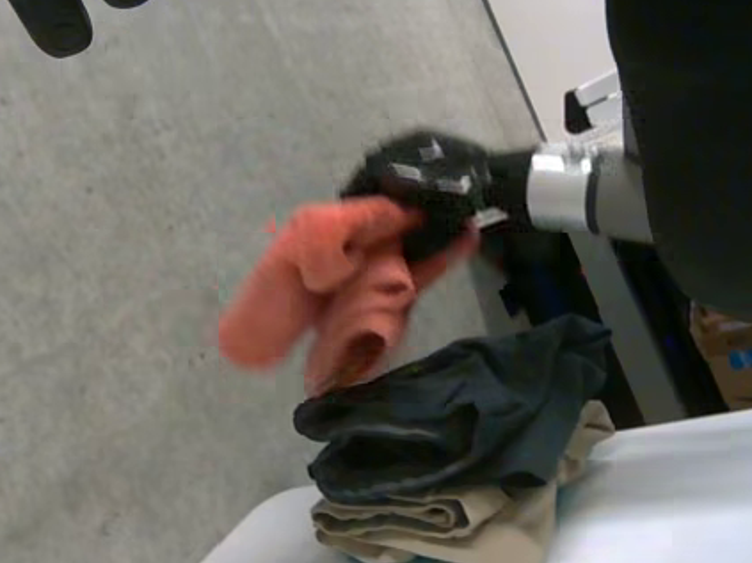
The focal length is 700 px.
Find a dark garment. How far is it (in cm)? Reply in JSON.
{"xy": [484, 412], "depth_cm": 52.1}
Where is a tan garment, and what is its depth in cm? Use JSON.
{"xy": [500, 533], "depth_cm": 53.4}
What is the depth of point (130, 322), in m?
0.859
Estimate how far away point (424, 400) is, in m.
0.560
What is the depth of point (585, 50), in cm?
249.2
